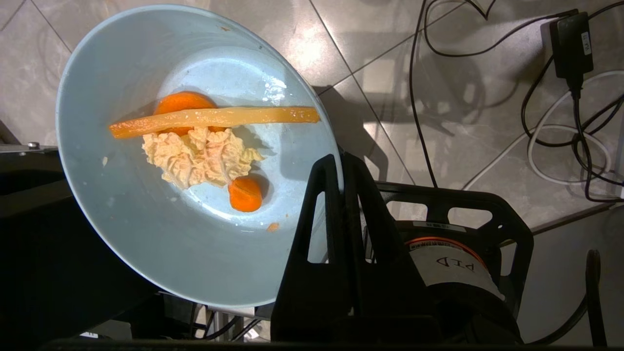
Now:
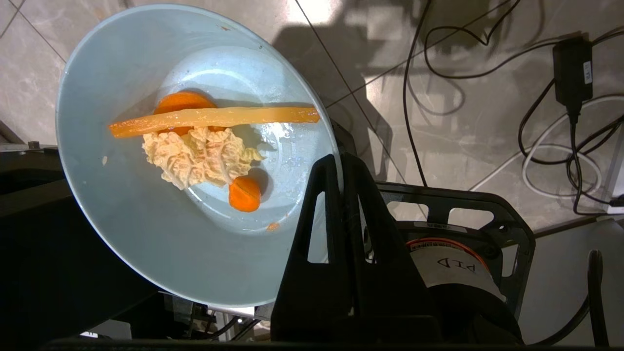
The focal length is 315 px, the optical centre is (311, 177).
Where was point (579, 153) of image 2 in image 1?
[585, 133]
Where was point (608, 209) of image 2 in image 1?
[621, 195]
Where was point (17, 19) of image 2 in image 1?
[26, 5]
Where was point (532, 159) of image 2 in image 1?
[537, 141]
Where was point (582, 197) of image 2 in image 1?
[593, 182]
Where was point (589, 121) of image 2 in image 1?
[591, 98]
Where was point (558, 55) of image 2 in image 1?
[556, 28]
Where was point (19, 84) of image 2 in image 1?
[17, 72]
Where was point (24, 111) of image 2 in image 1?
[18, 100]
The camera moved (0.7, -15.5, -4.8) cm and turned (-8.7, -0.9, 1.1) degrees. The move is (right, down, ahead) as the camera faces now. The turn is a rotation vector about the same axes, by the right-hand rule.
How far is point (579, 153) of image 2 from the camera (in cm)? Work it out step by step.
Match in image 1: (585, 133)
Lens distortion: too large to triangulate
Estimated depth ≈ 69.4 cm
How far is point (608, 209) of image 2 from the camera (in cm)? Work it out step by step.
Match in image 1: (621, 195)
Lens distortion: too large to triangulate
Estimated depth ≈ 73.0 cm
